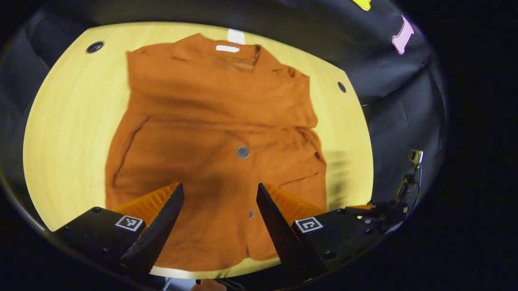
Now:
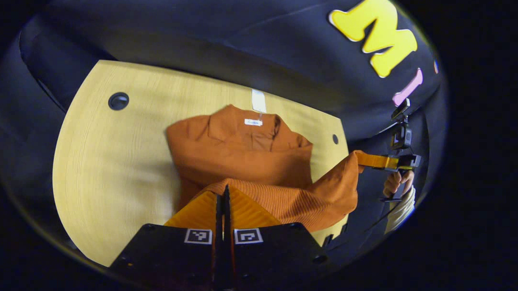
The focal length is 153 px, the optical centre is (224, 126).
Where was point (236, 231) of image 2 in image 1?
on the gripper
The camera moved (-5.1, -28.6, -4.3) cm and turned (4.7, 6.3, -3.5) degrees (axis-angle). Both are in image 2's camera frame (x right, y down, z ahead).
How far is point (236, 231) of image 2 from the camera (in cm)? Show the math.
In image 1: it moves with the camera, so can't triangulate
Depth by eye ≈ 6.4 cm
